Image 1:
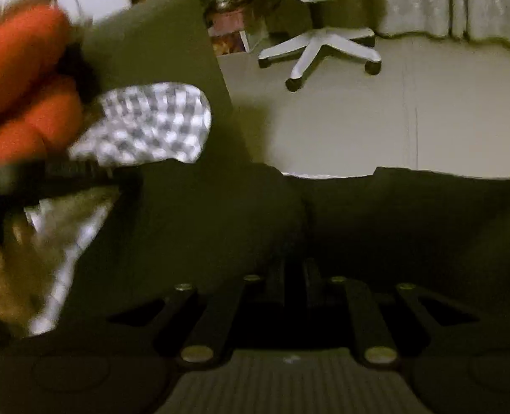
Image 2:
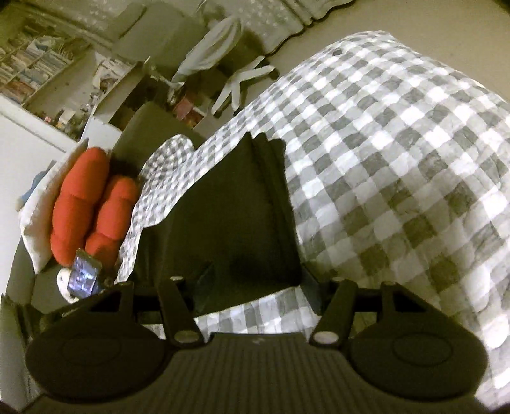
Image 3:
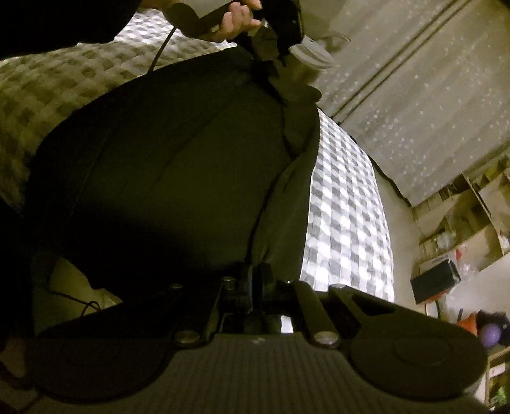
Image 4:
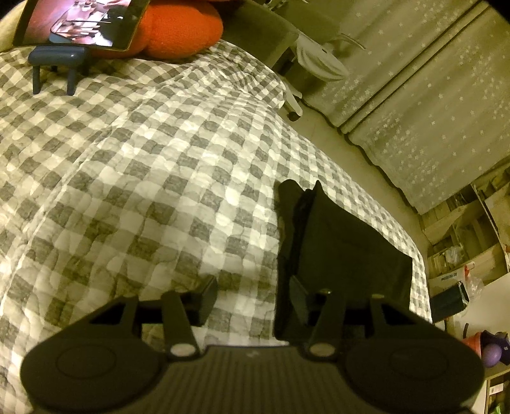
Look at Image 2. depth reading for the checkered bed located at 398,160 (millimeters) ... 141
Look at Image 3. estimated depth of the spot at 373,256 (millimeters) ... 283
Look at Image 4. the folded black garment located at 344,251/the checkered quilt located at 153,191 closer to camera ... checkered quilt
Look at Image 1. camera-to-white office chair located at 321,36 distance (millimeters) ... 1145
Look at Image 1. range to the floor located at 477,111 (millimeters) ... 813
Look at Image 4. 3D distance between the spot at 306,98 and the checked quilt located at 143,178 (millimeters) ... 1756
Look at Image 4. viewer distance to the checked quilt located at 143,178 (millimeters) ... 174
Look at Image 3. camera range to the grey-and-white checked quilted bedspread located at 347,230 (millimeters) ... 283
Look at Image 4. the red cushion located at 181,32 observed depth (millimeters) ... 256
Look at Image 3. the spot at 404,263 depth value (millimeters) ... 1367
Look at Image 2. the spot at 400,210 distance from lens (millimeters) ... 129
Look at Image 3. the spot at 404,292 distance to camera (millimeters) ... 1186
